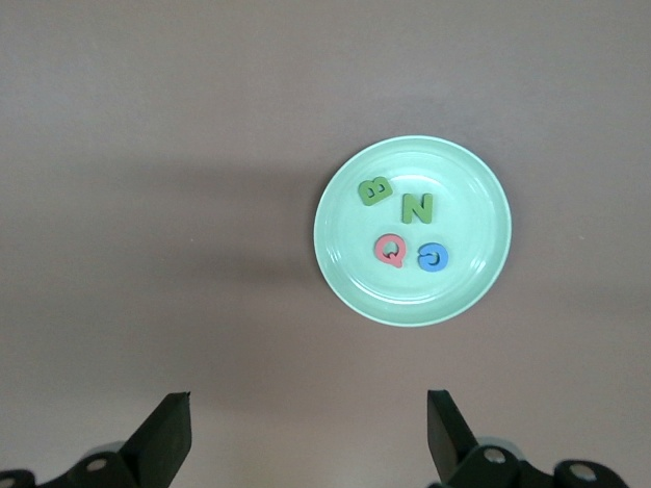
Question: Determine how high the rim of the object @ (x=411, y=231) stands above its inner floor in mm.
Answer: 19

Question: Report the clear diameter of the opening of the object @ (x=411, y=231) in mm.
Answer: 187

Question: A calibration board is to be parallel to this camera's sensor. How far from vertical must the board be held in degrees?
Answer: 75

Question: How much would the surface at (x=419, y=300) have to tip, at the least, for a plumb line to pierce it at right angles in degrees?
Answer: 23

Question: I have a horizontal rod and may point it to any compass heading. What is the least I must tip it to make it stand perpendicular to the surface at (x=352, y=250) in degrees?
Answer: 79

